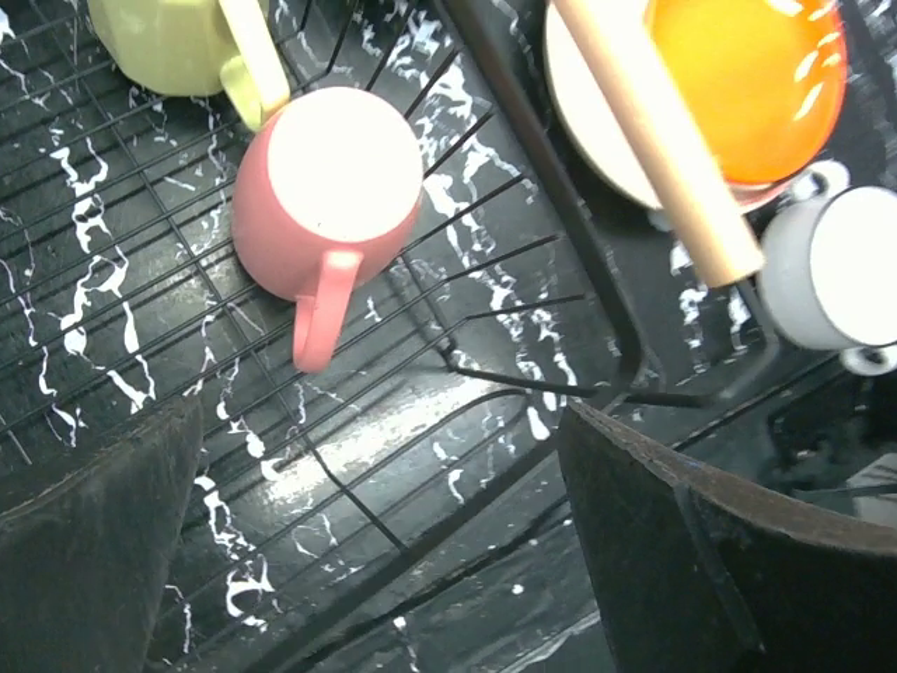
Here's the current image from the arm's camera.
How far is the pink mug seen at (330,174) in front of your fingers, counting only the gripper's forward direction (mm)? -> About 105mm.
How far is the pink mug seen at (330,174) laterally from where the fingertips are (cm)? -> Left: 1.8cm.
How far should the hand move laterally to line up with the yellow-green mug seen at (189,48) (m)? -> Left: 0.084m.
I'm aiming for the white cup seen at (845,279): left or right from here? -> Right.
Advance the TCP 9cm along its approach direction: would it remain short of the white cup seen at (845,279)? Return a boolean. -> True
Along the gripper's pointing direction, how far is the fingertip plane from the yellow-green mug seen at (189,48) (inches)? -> About 7.3in.
